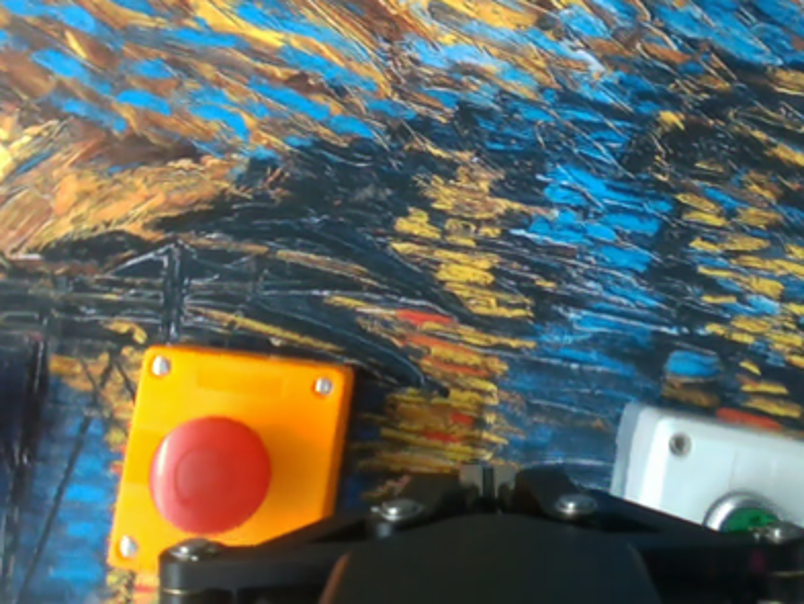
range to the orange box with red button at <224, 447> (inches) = 12
